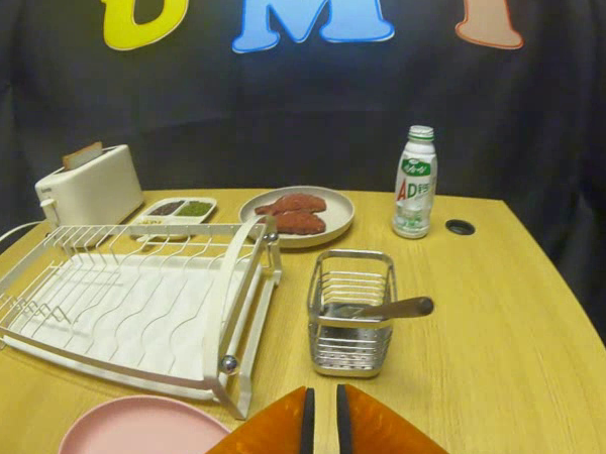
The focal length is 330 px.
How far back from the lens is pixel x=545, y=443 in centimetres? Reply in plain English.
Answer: In this image, the depth of pixel x=545, y=443 is roughly 16.0cm.
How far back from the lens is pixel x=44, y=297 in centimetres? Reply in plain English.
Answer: In this image, the depth of pixel x=44, y=297 is roughly 39.9cm.
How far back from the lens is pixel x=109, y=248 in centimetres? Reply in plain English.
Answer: In this image, the depth of pixel x=109, y=248 is roughly 53.2cm.
